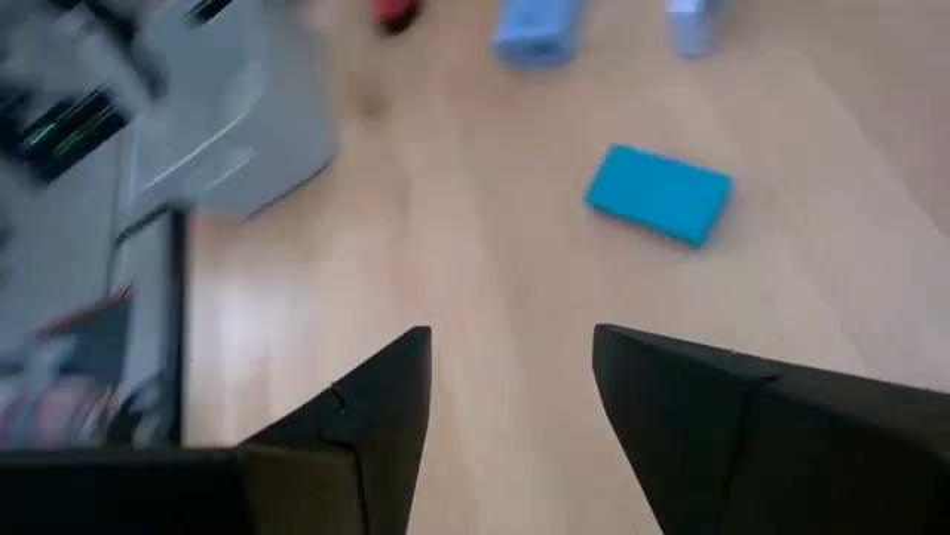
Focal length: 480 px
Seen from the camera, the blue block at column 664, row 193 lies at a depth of 234 millimetres.
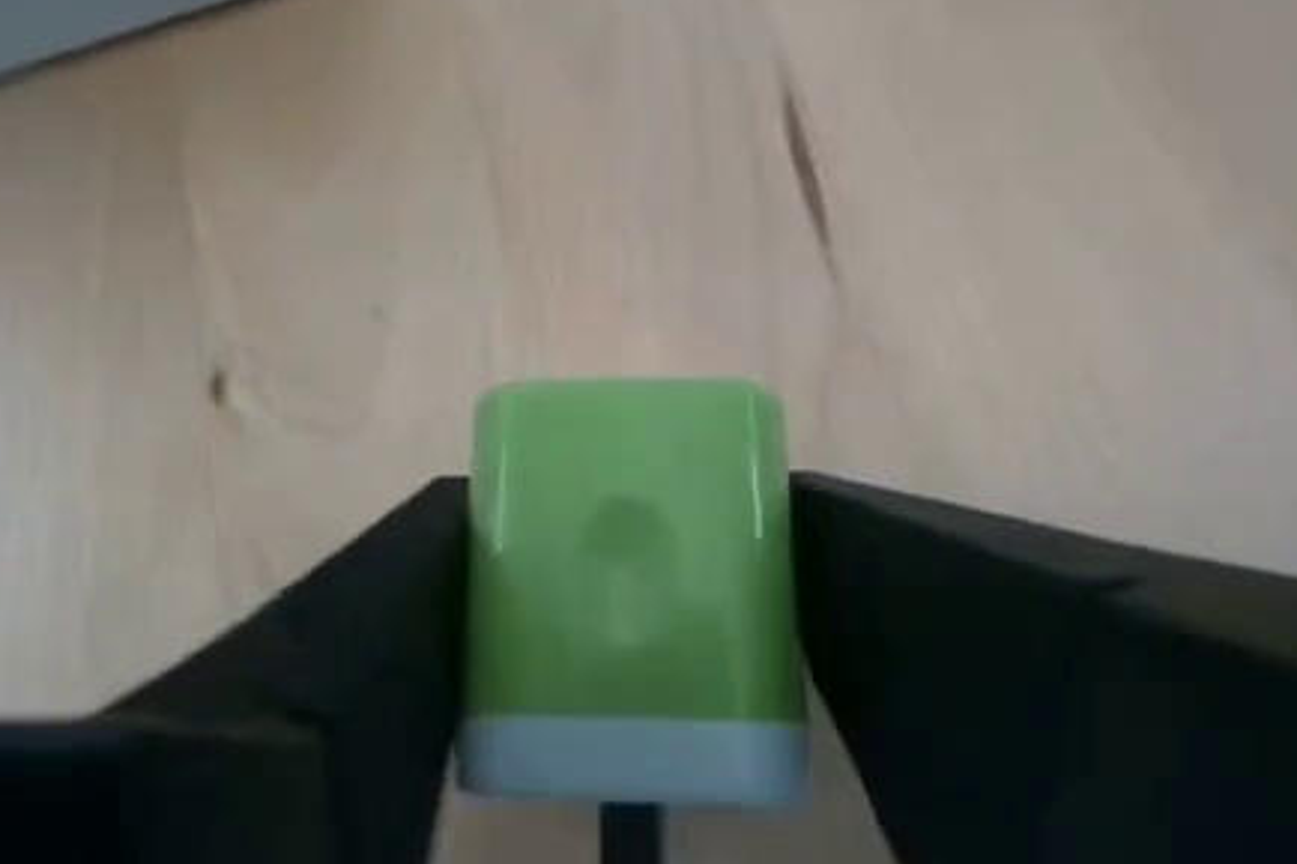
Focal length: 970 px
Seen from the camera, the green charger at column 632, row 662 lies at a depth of 88 millimetres.
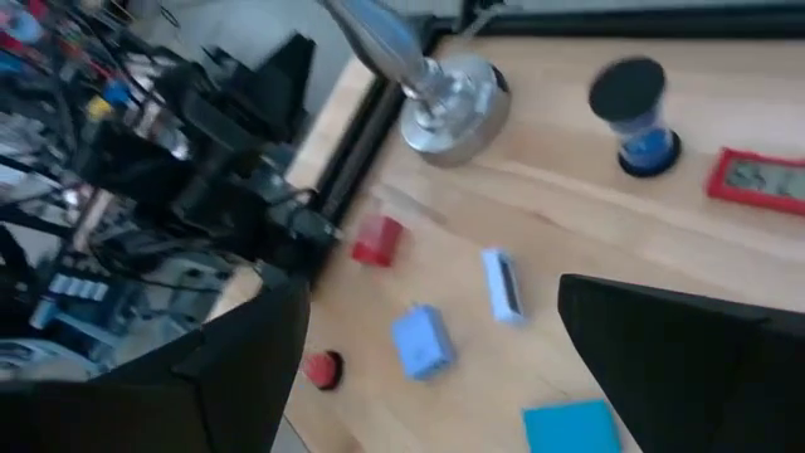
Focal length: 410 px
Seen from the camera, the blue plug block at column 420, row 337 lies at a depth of 384 millimetres.
